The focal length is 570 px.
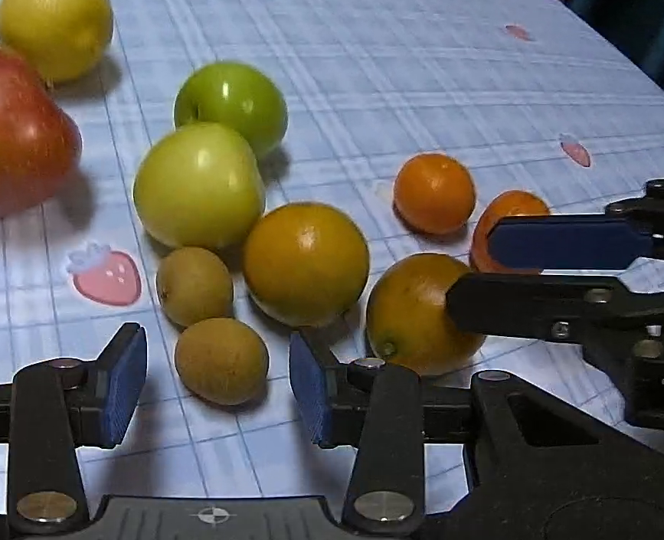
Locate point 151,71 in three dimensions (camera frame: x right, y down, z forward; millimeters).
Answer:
(-92, -103, 271)

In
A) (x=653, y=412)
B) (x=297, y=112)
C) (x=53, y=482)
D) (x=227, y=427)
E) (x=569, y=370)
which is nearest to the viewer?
(x=53, y=482)

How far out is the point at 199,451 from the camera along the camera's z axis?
168 millimetres

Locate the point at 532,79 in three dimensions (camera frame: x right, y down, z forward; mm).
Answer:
(158, -139, 399)

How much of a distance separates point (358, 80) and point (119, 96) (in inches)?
5.56

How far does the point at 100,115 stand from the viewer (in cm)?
24.1

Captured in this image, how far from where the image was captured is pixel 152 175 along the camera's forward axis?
18.3cm

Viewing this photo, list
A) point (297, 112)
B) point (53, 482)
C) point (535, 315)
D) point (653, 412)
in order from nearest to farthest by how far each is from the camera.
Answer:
point (53, 482) < point (653, 412) < point (535, 315) < point (297, 112)

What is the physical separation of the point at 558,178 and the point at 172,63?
23.5 centimetres

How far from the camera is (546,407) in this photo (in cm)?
9.5

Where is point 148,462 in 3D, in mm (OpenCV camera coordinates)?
(-53, 60, 160)

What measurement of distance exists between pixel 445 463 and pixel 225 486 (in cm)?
7.5

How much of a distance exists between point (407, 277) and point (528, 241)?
47 millimetres

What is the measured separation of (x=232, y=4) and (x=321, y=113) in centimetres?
11.7

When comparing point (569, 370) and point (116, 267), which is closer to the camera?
point (116, 267)

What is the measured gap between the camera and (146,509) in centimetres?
6.1

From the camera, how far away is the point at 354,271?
0.19 m

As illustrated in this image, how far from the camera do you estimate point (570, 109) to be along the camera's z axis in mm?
387

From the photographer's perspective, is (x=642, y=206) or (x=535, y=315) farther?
(x=642, y=206)

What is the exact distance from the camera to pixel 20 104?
15.8 centimetres

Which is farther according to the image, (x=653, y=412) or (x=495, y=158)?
(x=495, y=158)

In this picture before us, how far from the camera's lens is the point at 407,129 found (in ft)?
1.00

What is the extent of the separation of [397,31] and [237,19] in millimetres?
119
